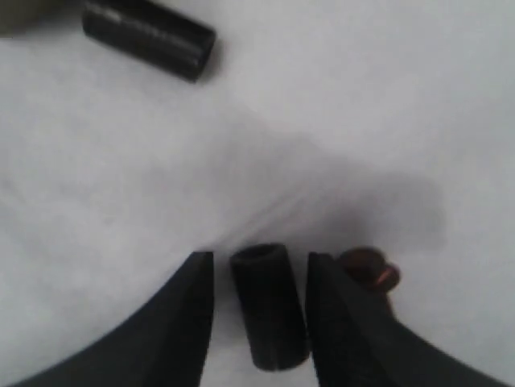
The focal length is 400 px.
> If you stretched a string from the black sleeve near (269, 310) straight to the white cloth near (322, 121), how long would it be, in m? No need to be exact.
Somewhere around 0.06 m.
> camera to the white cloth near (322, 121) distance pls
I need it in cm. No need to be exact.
It's about 13 cm away.
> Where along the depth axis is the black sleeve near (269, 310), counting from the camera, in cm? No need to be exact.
11 cm.
